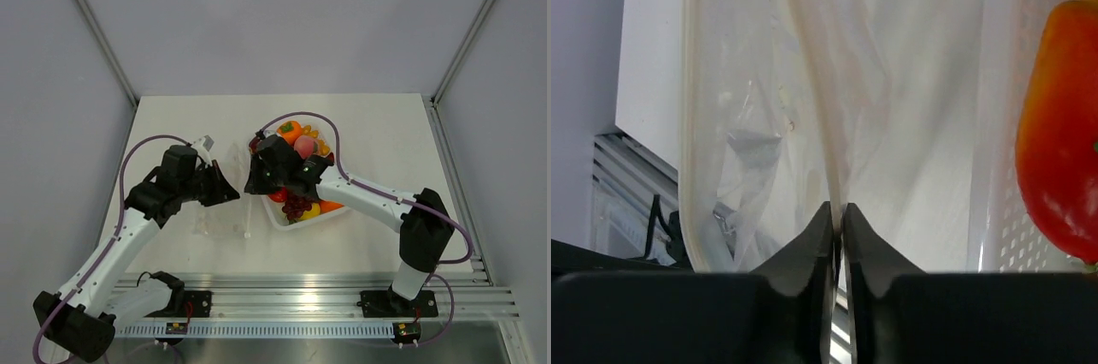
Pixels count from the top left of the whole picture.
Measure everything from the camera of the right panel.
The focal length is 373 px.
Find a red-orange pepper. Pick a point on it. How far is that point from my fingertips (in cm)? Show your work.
Where the fingertips would meet: at (838, 212), depth ≈ 14.9 cm
Red-orange pepper: at (1078, 142), depth ≈ 14.7 cm
Ahead = object depth - fingertip depth = 14.7 - 14.9 = -0.2 cm
Right of the fingertips ≈ 9.6 cm
Down from the fingertips ≈ -2.8 cm
Distance = √(ahead² + right² + down²) = √((-0.2)² + 9.6² + (-2.8)²) = 10.0 cm
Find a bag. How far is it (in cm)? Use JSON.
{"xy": [754, 74], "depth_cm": 37.2}
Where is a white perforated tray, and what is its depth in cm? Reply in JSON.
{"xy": [1000, 120], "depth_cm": 17.0}
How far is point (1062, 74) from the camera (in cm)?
15.6
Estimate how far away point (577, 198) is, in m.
0.602
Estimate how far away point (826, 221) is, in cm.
11.7
